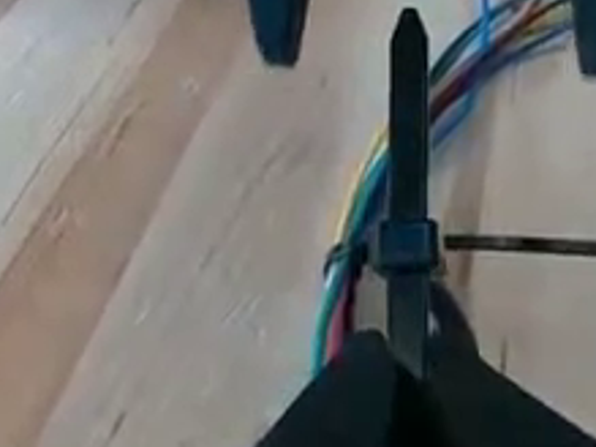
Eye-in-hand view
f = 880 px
Distance of the black ziptie seen at [510, 243] from the lens? [cm] Roughly is fine. Write numbers in words.
twenty-four centimetres

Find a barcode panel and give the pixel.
no barcode panel visible

What's the range from the camera to the surface at [382, 404]? [cm] Roughly is fine. Write numbers in words.
eight centimetres

